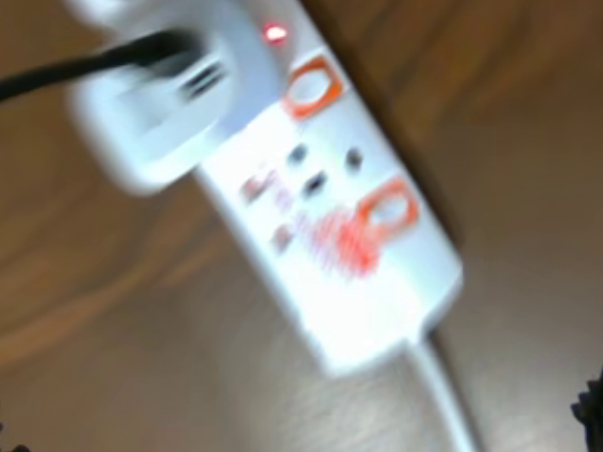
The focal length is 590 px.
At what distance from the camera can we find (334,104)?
21.7 cm

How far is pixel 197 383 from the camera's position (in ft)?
0.919

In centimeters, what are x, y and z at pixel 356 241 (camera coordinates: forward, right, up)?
(22.6, 2.0, -0.6)

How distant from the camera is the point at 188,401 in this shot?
0.284 metres

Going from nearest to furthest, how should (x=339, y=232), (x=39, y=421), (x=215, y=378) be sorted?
1. (x=339, y=232)
2. (x=215, y=378)
3. (x=39, y=421)

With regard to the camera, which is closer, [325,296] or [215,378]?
[325,296]

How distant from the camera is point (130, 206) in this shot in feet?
0.860

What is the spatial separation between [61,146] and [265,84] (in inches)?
4.75

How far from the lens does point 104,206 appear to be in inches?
10.39

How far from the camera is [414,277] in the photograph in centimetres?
22.9

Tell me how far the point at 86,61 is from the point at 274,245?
111 millimetres

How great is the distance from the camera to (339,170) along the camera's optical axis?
0.723 feet

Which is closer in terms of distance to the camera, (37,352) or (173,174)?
(173,174)

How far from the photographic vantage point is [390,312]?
23.2 centimetres

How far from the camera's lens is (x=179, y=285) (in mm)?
268

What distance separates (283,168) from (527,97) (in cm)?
9.7

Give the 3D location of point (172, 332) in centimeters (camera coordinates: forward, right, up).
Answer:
(27.5, -6.1, -5.0)

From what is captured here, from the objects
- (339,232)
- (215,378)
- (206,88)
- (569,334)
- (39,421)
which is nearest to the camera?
(206,88)

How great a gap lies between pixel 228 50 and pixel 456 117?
3.91 inches

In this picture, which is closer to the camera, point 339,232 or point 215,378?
point 339,232

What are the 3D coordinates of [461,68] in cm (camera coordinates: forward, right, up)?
(22.9, 6.1, 6.1)

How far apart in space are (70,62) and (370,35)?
12.6 cm
